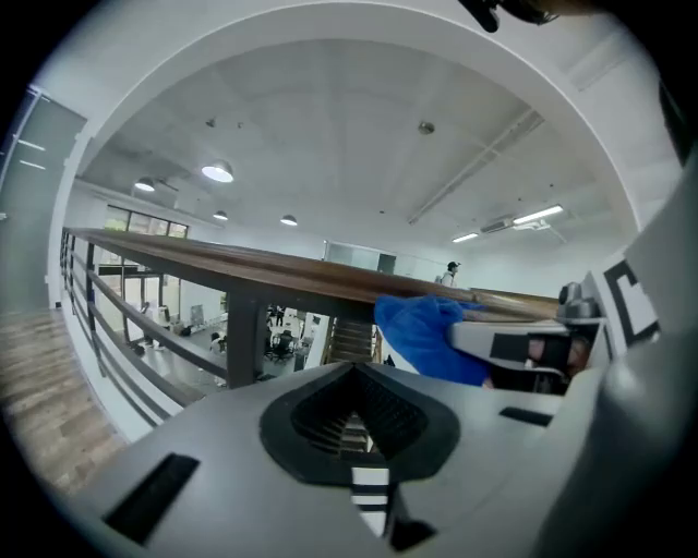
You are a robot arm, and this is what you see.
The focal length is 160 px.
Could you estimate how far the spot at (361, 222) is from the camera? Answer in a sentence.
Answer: I'd say 6.19 m.
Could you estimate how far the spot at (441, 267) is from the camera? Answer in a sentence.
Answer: I'd say 6.24 m.
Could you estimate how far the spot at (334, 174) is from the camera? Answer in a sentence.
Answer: I'd say 4.11 m.
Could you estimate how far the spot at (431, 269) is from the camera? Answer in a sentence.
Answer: I'd say 6.28 m.
